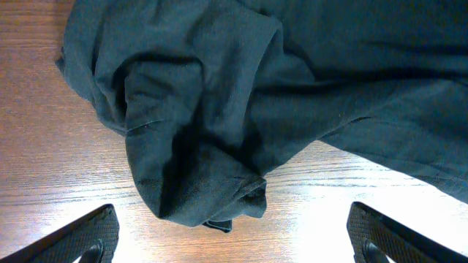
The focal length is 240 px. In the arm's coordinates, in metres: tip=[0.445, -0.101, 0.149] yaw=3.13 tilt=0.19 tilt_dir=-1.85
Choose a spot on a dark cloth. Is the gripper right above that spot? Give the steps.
Dark cloth: pixel (227, 80)
Where the gripper would land: (226, 125)
Gap right in the image ≈ 0.000 m
Gap up in the image ≈ 0.044 m
Image right, in the arm's axes = (cos(yaw), sin(yaw)) = (cos(3.13), sin(3.13)) = (-1.000, 0.012)
Image up, in the arm's axes = (-sin(yaw), cos(yaw)) = (-0.012, -1.000)
Move = gap right × image right + gap up × image up = 0.000 × (-1.000, 0.012) + 0.044 × (-0.012, -1.000) = (-0.001, -0.044) m
Goal = tip + move = (0.445, -0.101) + (-0.001, -0.044) = (0.444, -0.145) m
Distance to move = √((-0.001)² + (-0.044)²) = 0.044 m
Lined up (within 0.02 m)? 0.044 ≥ 0.02, so no
